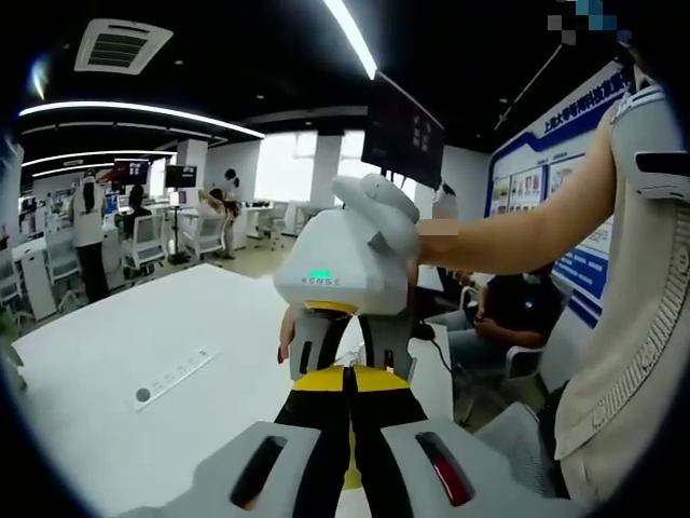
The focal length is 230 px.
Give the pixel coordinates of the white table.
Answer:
(130, 356)

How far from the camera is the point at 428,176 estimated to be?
0.990 meters

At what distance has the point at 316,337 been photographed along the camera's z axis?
6.36 inches

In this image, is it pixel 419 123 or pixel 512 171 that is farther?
pixel 512 171

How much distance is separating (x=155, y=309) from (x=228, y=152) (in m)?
6.492

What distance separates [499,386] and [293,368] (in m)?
1.655

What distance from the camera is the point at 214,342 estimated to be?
51.2 cm

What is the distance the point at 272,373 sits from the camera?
45.7 centimetres

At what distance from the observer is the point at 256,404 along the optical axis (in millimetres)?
362

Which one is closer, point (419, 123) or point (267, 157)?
point (419, 123)

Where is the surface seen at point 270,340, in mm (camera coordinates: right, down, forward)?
(-219, 224, 577)

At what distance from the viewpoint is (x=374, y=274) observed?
0.105 m

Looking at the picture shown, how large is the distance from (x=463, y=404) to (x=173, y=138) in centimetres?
785.4

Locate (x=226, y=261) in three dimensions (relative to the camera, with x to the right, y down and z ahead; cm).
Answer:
(-196.7, 3.6, 330.0)

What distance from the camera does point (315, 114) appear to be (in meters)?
3.815

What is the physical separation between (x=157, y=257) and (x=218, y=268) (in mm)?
1806

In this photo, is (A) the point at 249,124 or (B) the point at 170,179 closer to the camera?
(B) the point at 170,179

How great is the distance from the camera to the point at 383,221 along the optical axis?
0.105 m
